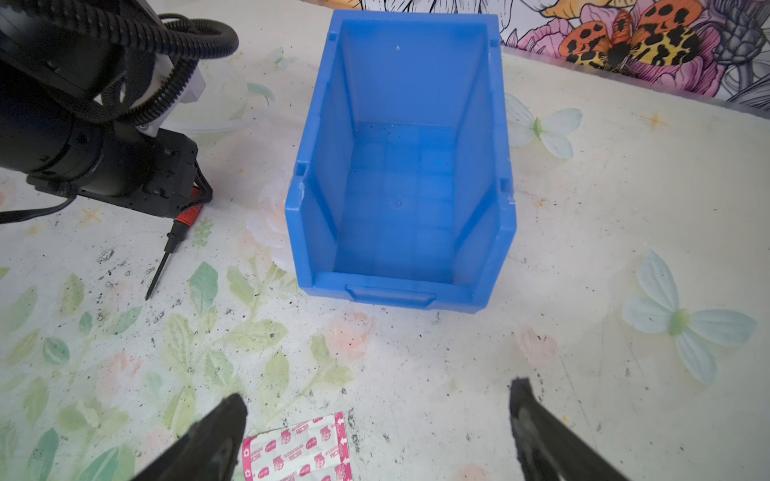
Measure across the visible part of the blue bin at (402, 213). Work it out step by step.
Physical size ≈ 15.1 cm
Opposite edges: (297, 158), (509, 164)
Apparent size = √((509 - 297)² + (164 - 158)²) = 212 px
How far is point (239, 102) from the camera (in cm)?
37.3
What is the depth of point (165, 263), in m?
0.29
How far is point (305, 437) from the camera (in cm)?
23.3
